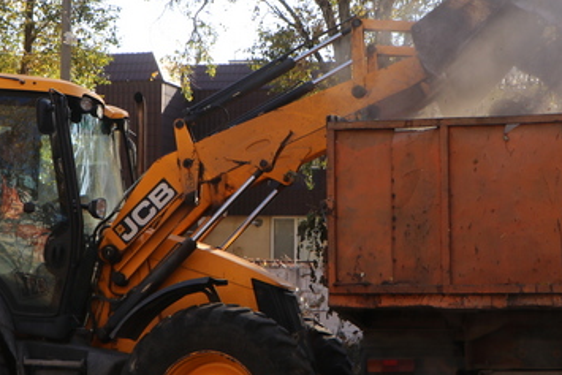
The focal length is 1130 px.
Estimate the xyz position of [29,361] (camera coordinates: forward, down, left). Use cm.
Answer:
(828, 126, 182)

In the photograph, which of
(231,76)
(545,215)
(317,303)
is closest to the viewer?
(545,215)

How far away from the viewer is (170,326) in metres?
7.77

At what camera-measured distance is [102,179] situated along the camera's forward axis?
30.4ft

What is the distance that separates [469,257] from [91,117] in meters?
3.60

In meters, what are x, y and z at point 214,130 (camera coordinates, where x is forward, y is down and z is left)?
(8.91, -0.45, 0.52)

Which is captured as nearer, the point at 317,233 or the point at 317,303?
the point at 317,303

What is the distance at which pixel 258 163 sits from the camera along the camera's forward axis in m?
8.54

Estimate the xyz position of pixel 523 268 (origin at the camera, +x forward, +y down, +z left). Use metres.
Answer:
(6.97, 0.50, -1.50)

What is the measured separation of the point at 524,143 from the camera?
7.03 meters

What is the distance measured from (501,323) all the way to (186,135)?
115 inches

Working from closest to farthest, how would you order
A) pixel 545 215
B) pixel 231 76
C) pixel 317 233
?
1. pixel 545 215
2. pixel 317 233
3. pixel 231 76

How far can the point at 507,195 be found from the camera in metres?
7.05

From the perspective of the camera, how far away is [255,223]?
32.7ft

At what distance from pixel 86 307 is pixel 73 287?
20cm

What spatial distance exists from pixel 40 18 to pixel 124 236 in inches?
492

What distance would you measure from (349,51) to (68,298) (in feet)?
9.51

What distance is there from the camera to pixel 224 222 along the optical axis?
29.9 ft

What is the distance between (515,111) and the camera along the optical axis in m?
8.38

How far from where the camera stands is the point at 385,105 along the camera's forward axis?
327 inches

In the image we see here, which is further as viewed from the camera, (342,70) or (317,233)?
(317,233)

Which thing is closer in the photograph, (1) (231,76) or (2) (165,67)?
(2) (165,67)

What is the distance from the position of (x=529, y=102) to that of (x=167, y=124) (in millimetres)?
26405
